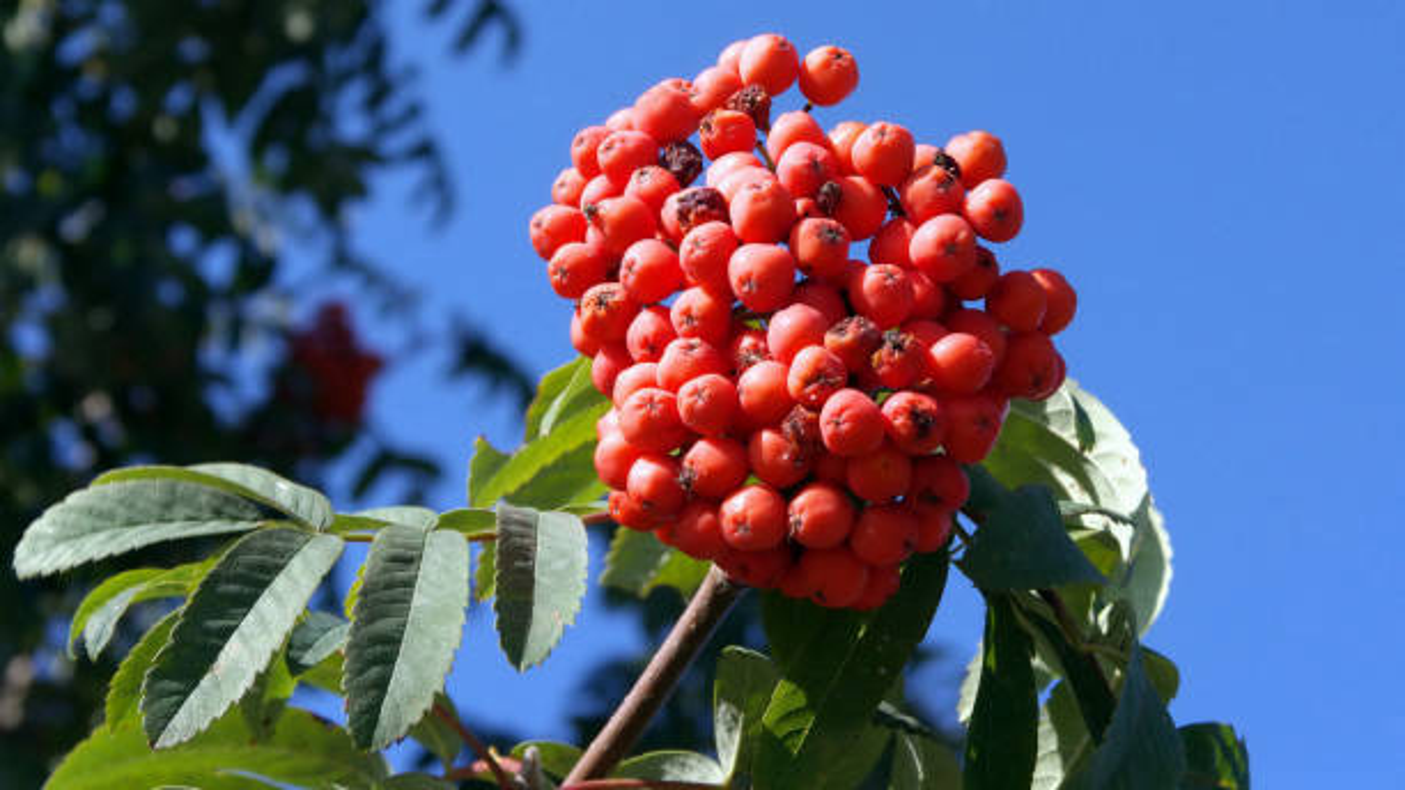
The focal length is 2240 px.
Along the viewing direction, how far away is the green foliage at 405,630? about 32.1 cm
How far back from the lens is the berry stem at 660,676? about 35.5 cm
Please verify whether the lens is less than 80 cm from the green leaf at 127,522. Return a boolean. true
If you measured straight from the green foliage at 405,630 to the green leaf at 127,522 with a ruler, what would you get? about 5.5 cm
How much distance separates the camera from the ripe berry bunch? about 33.7 cm
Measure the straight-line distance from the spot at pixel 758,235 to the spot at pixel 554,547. about 5.7 cm
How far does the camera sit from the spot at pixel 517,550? about 33.6 cm
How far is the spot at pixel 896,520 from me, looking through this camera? about 33.3 cm
